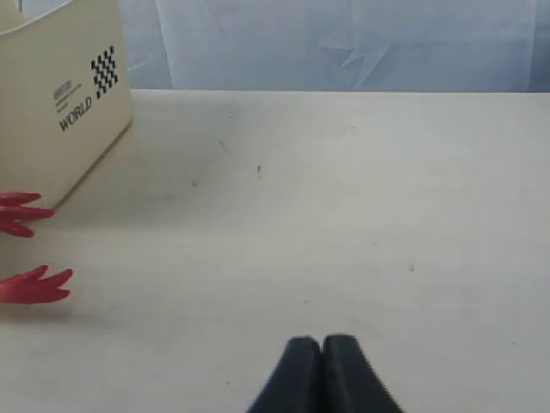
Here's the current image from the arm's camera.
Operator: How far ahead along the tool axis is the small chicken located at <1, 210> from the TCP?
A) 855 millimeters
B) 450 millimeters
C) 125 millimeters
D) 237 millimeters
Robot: D
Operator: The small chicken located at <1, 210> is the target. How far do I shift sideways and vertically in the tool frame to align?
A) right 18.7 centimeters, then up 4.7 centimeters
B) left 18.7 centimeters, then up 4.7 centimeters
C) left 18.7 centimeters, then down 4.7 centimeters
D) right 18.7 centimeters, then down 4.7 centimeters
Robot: C
